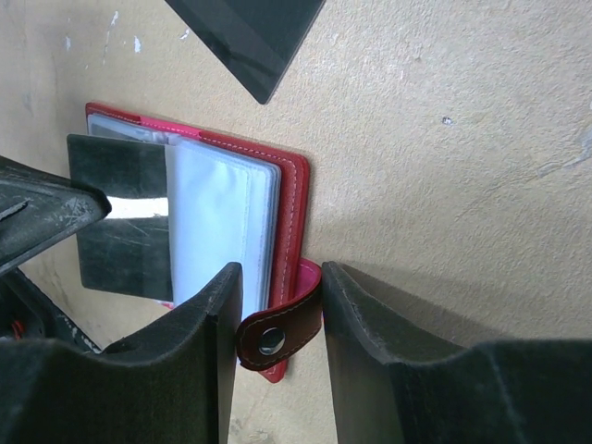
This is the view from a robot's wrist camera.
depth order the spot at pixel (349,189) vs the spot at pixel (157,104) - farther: the spot at pixel (157,104)
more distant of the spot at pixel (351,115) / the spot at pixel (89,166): the spot at pixel (89,166)
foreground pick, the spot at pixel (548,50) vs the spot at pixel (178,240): the spot at pixel (548,50)
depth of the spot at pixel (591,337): 105 millimeters
